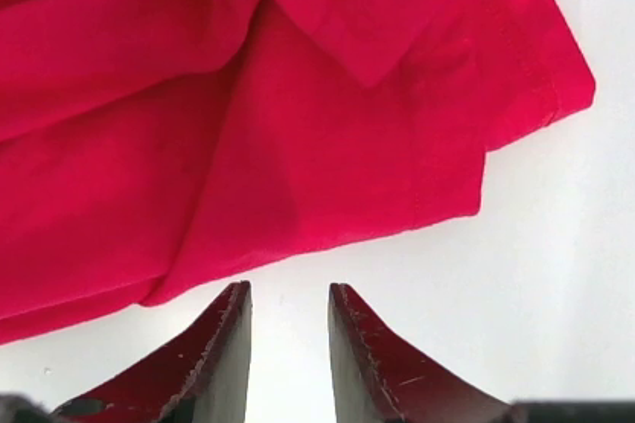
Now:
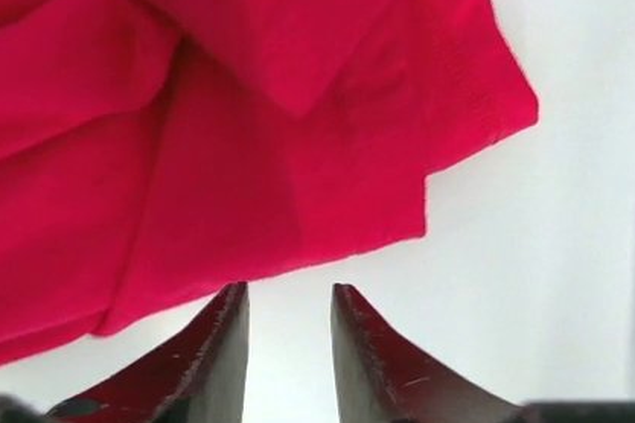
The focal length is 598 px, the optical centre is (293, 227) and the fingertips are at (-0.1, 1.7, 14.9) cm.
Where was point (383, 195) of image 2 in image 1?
[443, 170]
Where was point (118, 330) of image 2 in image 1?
[171, 298]
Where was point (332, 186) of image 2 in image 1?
[393, 159]
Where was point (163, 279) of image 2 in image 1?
[222, 246]
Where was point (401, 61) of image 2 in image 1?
[466, 38]
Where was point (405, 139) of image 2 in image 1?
[468, 114]
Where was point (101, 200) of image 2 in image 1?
[164, 164]
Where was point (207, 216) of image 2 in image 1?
[269, 185]
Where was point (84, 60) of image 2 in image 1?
[159, 21]
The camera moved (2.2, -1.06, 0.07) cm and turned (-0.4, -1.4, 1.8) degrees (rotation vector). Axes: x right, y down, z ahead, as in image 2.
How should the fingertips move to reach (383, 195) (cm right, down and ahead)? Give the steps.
Same point in image 1: (443, 170)
Lens distortion: small
Without the rotation = (443, 170) rotated by (0.4, 1.4, -1.8) degrees = (457, 160)
Parallax in x = 457 - 383 = 74 px
Pixels from centre = 457 - 293 = 164 px
Depth = (focal length × move right - pixels from centre × move ahead) / parallax = (598 × 2.2 - 164 × 0.07) / 74 = (1315.6 - 11.48) / 74 = 1304.12 / 74 = 17.6 cm
Right of the camera = (x - centre x) × depth / focal length = (383 - 293) × 17.6 / 598 = 2.6 cm
Down from the camera = (y - centre y) × depth / focal length = (195 - 227) × 17.6 / 598 = -0.9 cm
Offset = (right, down, depth) - fingertips = (2.6, -0.9, 17.6) - (-0.1, 1.7, 14.9) = (2.7, -2.6, 2.7) cm
Is that point where the fingertips would close? no
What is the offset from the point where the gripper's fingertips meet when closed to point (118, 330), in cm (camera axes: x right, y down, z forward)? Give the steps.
Same point in image 1: (171, 298)
Lens distortion: small
Without the rotation = (171, 298) rotated by (0.4, 1.4, -1.8) degrees = (188, 297)
Parallax in x = 188 - 118 = 70 px
Pixels from centre = 188 - 293 = -105 px
Depth = (focal length × move right - pixels from centre × move ahead) / parallax = (598 × 2.2 - (-105) × 0.07) / 70 = (1315.6 - (-7.35)) / 70 = 1322.95 / 70 = 18.9 cm
Right of the camera = (x - centre x) × depth / focal length = (118 - 293) × 18.9 / 598 = -5.5 cm
Down from the camera = (y - centre y) × depth / focal length = (330 - 227) × 18.9 / 598 = 3.3 cm
Offset = (right, down, depth) - fingertips = (-5.5, 3.3, 18.9) - (-0.1, 1.7, 14.9) = (-5.4, 1.6, 4.0) cm
Is that point where the fingertips would close? no
